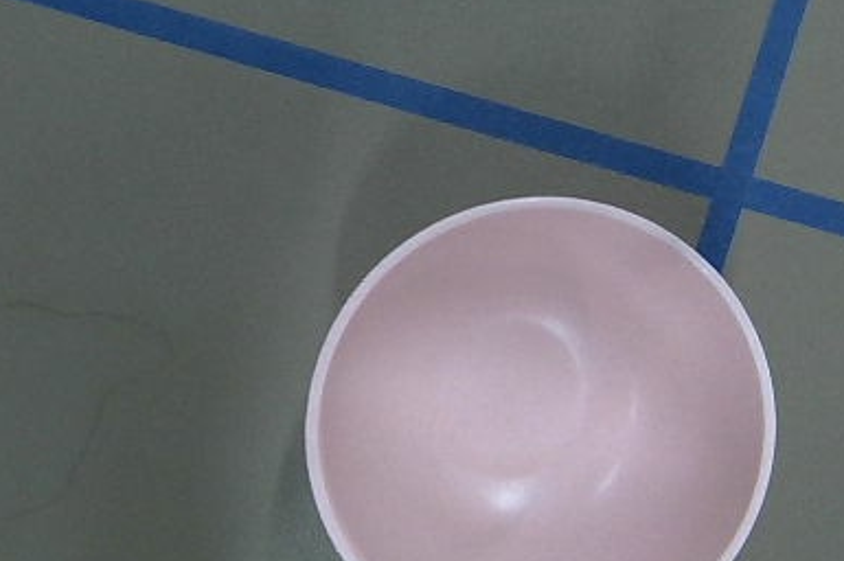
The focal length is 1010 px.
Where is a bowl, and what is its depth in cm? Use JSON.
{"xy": [544, 399], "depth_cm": 31.4}
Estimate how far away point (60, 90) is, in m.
0.310
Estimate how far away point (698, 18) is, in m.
0.314
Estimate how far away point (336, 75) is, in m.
0.312
